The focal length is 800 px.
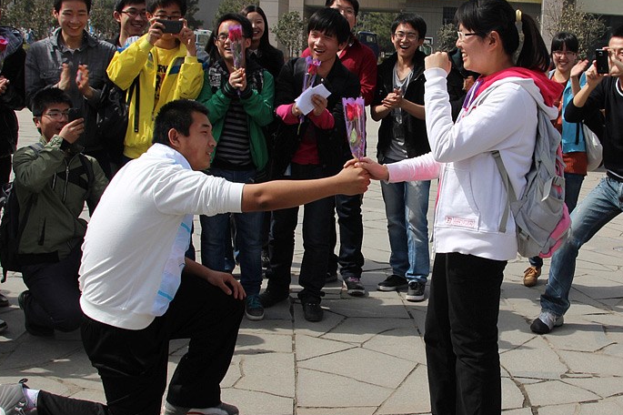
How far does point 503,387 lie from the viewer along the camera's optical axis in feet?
14.0

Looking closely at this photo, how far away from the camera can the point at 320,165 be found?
17.9 ft

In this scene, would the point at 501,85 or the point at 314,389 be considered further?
the point at 314,389

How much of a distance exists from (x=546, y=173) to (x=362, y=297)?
2895 millimetres

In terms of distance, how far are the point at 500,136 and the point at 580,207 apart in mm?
2501

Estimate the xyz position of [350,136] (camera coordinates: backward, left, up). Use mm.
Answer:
(-3967, -193, 349)

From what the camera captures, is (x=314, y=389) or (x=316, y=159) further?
(x=316, y=159)

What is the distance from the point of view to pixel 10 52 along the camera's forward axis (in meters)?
5.37

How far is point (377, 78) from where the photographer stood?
609 centimetres

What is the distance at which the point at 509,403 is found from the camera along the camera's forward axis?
406 cm

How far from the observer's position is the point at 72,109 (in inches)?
190

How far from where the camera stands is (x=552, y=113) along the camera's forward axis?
3.25 metres

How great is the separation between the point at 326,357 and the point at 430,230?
3.79 metres

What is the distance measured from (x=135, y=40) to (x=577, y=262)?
4.39 meters

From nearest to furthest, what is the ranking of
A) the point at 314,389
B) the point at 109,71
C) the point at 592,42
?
the point at 314,389
the point at 109,71
the point at 592,42

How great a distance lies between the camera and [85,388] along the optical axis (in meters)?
4.08

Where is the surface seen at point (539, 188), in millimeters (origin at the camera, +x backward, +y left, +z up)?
(-3220, -911, 74)

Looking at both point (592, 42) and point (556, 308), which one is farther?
point (592, 42)

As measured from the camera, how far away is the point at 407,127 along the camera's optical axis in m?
5.95

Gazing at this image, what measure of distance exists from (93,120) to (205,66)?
2.75 feet

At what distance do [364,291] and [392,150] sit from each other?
1.09 m

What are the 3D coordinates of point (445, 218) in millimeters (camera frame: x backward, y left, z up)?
(-3265, -543, -46)

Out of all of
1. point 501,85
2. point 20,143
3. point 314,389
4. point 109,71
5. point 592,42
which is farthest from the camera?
point 592,42
